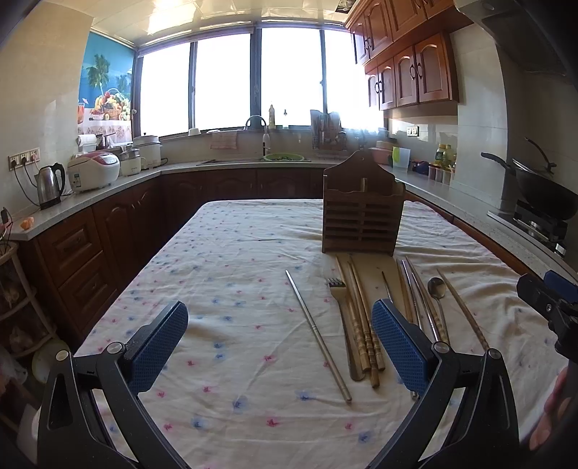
Input: Which is closer: the spot at [144, 80], the spot at [301, 352]?
Output: the spot at [301, 352]
Input: Estimate how far from the lens the spot at [244, 203] is. I need it in m.
Output: 0.68m
Input: For the spot at [221, 193] and the spot at [173, 150], which is farther from the camera?
Output: the spot at [173, 150]
Input: Could you tell me how far apart the spot at [340, 266] and the spot at [221, 193] really are? I need it in m.
Output: 1.26m
